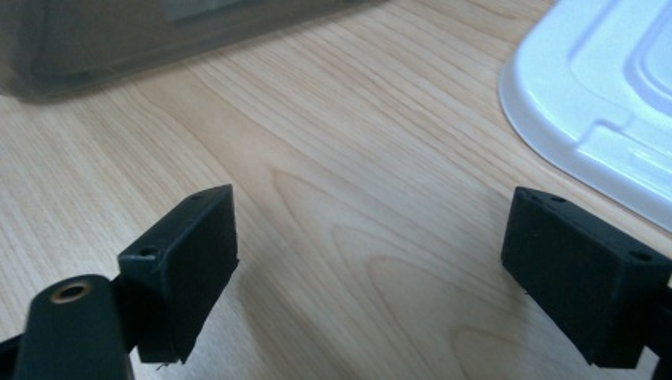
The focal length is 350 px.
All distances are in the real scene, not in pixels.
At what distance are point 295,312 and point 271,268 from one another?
0.051ft

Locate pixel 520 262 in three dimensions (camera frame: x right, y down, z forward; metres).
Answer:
(0.045, 0.018, 0.084)

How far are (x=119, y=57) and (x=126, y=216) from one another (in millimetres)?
83

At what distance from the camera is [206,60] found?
15.6 cm

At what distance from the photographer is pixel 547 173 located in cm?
11.6

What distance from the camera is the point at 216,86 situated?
0.484 feet

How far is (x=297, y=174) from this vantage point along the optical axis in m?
0.122

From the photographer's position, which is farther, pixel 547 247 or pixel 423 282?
pixel 423 282

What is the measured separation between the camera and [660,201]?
0.333ft

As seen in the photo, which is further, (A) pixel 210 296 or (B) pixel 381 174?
(B) pixel 381 174

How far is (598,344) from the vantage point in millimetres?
64

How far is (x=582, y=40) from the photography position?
13.2 centimetres

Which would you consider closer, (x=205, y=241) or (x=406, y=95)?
(x=205, y=241)

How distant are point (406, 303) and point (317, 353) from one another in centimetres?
2.8

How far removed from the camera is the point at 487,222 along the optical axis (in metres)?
0.108

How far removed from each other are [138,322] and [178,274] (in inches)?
0.40

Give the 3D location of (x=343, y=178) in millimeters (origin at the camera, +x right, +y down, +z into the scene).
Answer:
(3, -4, 120)
